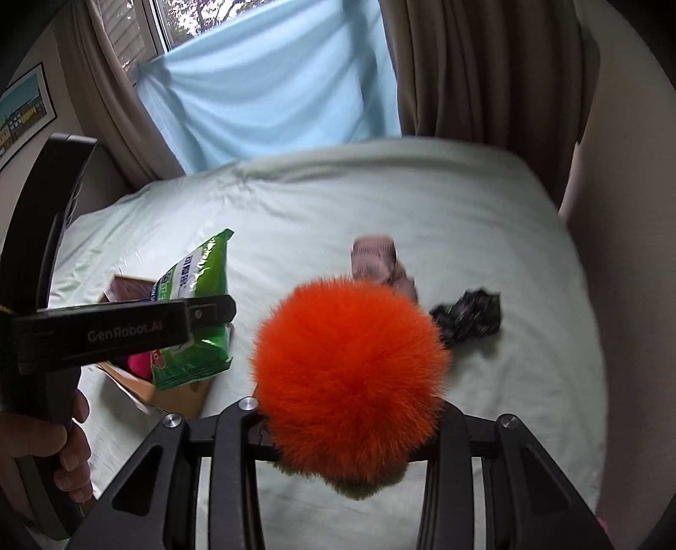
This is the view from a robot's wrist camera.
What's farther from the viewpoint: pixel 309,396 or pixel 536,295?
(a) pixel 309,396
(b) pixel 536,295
(b) pixel 536,295

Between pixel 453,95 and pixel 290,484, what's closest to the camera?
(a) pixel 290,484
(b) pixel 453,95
(a) pixel 290,484

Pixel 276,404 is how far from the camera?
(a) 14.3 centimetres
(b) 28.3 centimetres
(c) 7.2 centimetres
(c) 7.2 centimetres

